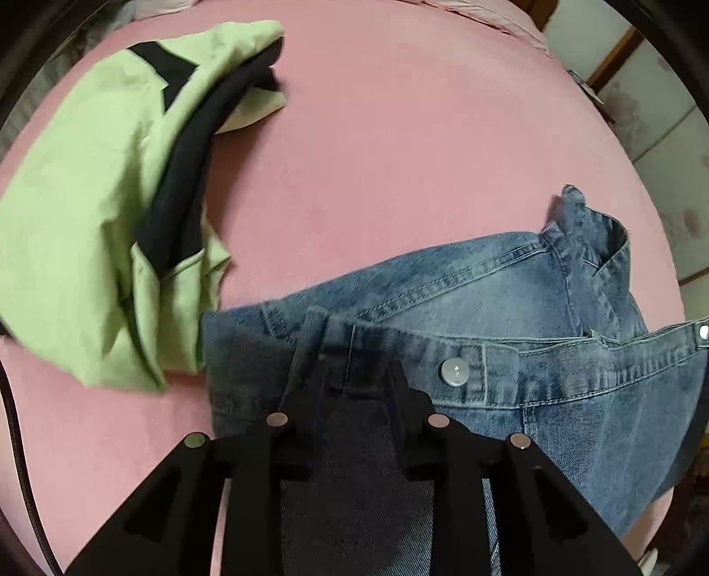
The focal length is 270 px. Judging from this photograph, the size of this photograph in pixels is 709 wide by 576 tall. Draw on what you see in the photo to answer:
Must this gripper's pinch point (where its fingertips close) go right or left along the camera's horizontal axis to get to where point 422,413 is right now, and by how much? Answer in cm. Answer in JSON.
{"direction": "right", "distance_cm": 2.2}

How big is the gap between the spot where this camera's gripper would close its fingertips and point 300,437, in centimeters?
6.2

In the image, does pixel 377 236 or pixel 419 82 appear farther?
pixel 419 82

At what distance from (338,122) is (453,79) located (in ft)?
0.824

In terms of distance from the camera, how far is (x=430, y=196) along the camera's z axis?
167 mm

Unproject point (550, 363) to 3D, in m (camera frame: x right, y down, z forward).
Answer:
(0.136, 0.045, 0.148)

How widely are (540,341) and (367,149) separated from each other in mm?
178

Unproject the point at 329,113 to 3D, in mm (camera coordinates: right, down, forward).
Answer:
(-19, -146, 179)

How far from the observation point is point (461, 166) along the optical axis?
0.619 feet

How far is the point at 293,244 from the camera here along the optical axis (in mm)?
142

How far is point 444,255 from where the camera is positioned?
154 millimetres

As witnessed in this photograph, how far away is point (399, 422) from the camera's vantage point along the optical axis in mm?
78

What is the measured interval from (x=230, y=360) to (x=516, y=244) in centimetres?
19.4

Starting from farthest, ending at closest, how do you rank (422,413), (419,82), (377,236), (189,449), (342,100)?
(419,82) > (342,100) > (377,236) > (422,413) > (189,449)

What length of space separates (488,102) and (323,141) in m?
0.276

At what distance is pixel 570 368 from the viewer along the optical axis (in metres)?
0.145

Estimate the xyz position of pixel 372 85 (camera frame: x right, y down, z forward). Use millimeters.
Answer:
(19, -212, 211)

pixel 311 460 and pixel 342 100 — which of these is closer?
pixel 311 460

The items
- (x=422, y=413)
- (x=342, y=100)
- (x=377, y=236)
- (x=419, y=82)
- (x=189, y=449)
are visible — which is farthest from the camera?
(x=419, y=82)

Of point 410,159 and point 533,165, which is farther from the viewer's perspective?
point 533,165

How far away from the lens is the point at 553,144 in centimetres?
28.1

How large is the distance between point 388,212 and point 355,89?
154 millimetres

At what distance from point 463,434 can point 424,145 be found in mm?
201

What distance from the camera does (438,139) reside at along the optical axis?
196mm

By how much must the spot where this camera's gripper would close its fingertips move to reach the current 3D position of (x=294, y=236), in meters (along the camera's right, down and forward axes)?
(-0.032, -0.068, 0.012)

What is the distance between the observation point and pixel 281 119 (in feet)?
0.557

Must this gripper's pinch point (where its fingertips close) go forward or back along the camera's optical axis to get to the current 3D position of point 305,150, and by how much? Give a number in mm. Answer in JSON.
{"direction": "forward", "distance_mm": 30}
